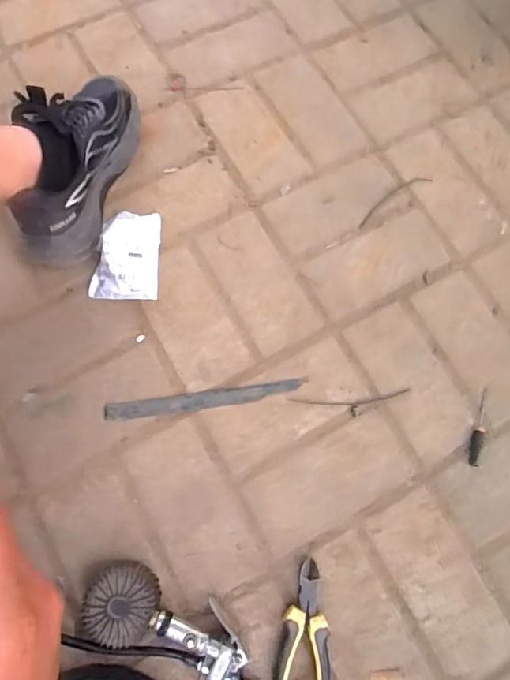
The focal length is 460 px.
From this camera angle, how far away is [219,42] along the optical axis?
69.1cm

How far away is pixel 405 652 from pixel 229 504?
0.23m

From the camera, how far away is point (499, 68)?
69.3cm

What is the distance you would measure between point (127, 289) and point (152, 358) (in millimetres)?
87

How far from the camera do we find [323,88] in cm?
67.7

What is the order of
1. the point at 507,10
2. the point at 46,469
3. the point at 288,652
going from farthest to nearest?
the point at 507,10
the point at 46,469
the point at 288,652

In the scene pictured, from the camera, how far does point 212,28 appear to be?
2.288ft

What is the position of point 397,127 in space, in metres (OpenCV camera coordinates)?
(0.204, -0.305, 0.659)

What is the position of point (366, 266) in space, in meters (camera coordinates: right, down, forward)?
(0.144, -0.095, 0.593)

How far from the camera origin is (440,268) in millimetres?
596

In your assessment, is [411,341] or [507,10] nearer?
[411,341]

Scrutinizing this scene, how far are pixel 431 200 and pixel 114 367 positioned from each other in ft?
1.53

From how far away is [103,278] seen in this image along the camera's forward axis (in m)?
0.56

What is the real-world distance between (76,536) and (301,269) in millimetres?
403

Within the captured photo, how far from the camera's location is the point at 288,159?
0.63m

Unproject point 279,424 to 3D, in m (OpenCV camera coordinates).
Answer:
(0.029, 0.098, 0.532)

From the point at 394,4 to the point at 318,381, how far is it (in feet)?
2.04

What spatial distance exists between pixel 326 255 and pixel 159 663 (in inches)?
19.37

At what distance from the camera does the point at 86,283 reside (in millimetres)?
574

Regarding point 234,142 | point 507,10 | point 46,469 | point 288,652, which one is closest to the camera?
point 288,652

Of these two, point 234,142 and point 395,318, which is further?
point 234,142

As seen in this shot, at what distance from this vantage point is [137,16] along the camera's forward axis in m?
0.69

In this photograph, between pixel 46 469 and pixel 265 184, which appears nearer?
pixel 46 469
